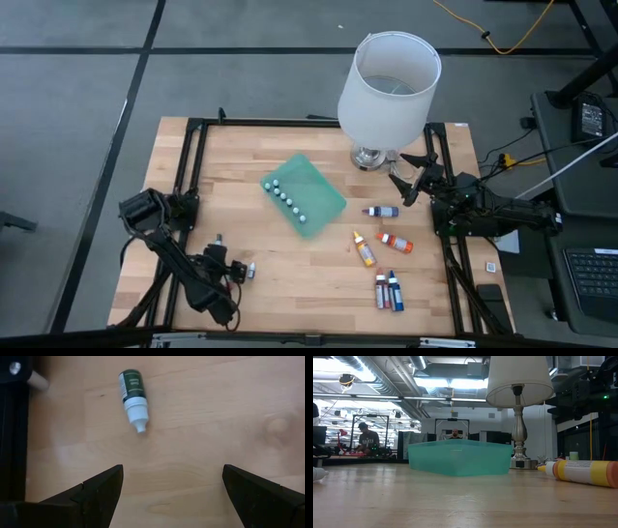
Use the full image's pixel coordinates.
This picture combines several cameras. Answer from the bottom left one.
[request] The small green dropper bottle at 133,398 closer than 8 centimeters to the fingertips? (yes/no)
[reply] Yes.
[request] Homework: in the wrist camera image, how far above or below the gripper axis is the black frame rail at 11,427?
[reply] Up: 2.4 centimeters.
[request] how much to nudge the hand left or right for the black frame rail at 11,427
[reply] Left: 13.2 centimeters.
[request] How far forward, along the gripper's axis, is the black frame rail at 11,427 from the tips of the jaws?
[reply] 3.0 centimeters.
